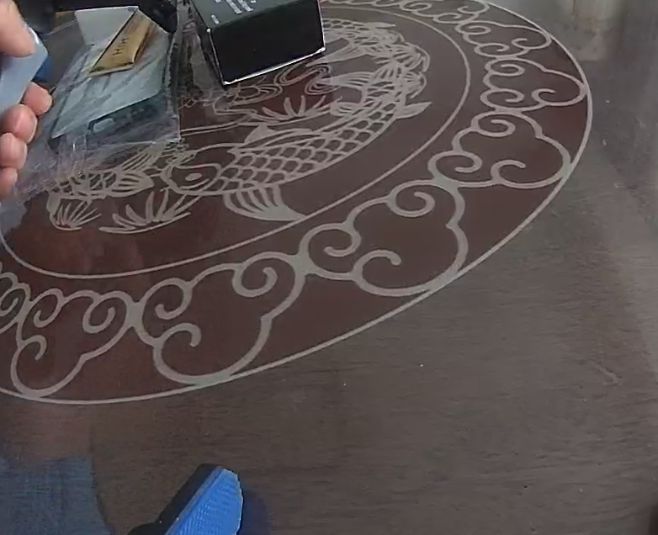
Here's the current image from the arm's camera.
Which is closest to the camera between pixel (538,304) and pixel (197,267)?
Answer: pixel (538,304)
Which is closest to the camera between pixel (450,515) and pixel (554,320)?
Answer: pixel (450,515)
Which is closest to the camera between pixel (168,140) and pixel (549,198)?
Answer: pixel (549,198)
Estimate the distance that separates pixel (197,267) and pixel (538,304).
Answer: about 108 millimetres
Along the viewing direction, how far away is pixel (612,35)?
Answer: about 244 millimetres
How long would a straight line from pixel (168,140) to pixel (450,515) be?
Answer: about 201 millimetres
